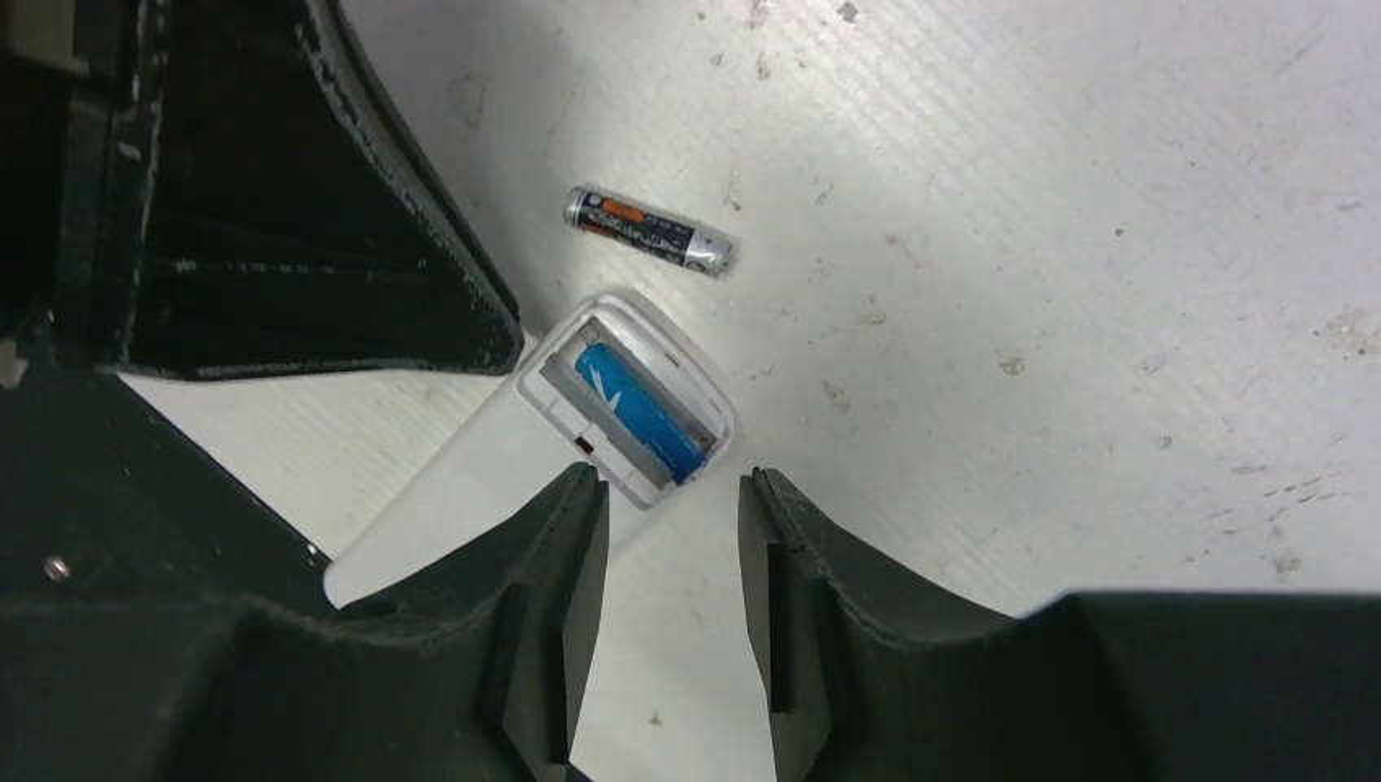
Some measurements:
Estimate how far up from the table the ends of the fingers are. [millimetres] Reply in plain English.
The tool tip's height over the table is 48 mm.
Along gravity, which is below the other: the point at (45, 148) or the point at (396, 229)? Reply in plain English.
Of the point at (45, 148) and the point at (396, 229), the point at (396, 229) is lower.
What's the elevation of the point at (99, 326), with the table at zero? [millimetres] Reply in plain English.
Measured up from the table, the point at (99, 326) is at 86 mm.
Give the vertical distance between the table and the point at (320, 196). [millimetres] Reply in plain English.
The point at (320, 196) is 62 mm above the table.
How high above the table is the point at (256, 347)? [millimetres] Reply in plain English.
Relative to the table, the height of the point at (256, 347) is 64 mm.
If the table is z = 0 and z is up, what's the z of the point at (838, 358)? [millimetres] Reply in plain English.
Relative to the table, the height of the point at (838, 358) is 0 mm.
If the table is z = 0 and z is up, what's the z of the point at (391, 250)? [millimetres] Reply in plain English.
Measured up from the table, the point at (391, 250) is at 50 mm.
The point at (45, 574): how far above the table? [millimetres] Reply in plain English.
Measured up from the table, the point at (45, 574) is at 0 mm.
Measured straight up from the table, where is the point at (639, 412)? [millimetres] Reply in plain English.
Relative to the table, the height of the point at (639, 412) is 17 mm.
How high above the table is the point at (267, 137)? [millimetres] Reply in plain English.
The point at (267, 137) is 72 mm above the table.
